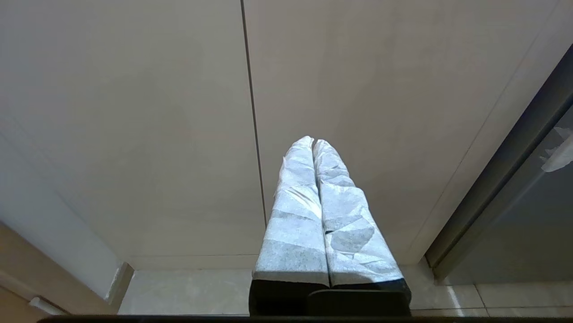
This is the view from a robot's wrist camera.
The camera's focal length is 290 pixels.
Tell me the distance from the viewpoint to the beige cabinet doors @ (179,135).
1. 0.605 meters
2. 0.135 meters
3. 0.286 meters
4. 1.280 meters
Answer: 1
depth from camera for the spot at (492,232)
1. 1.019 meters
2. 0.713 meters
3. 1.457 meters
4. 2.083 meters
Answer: 2
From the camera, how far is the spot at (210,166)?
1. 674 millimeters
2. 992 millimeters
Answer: 1
